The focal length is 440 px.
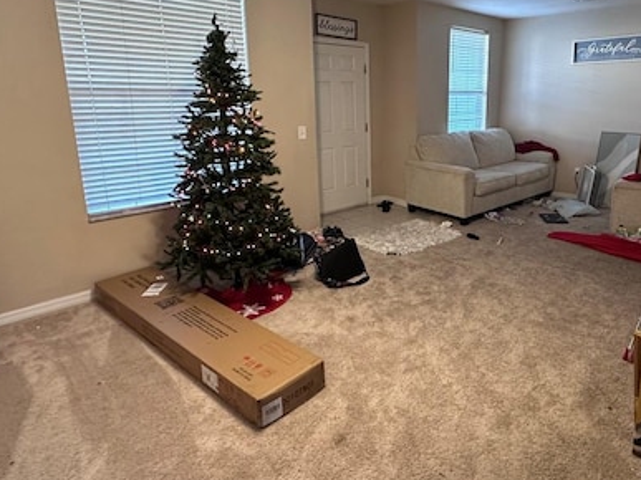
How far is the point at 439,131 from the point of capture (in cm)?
523

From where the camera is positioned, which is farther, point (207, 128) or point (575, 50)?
point (575, 50)

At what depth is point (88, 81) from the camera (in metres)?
3.06

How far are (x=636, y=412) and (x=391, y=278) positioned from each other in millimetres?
1876

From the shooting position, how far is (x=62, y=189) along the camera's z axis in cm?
312

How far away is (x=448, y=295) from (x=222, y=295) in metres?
1.51

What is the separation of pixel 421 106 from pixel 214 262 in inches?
125

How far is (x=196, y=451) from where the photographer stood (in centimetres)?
200

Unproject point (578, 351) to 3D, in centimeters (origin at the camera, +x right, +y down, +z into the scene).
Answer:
(143, 62, 226)

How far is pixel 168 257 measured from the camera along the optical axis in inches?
139

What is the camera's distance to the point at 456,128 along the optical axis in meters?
5.49

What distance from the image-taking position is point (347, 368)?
7.78ft

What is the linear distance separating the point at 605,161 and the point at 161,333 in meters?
5.05

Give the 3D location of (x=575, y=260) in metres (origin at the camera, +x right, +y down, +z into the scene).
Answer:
(2.15, 0.18, 3.37)

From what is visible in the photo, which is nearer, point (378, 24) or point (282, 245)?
point (282, 245)

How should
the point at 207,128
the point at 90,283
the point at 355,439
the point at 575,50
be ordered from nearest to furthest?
the point at 355,439, the point at 207,128, the point at 90,283, the point at 575,50

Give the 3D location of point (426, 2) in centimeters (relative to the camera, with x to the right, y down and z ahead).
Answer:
(121, -270, 453)

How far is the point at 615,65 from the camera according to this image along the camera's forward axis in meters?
4.45

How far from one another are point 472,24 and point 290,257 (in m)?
4.11

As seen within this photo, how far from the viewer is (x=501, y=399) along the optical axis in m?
2.02

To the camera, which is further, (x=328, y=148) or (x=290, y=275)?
(x=328, y=148)

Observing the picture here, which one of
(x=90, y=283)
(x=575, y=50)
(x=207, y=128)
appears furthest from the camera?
(x=575, y=50)

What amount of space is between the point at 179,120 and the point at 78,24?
2.65 ft
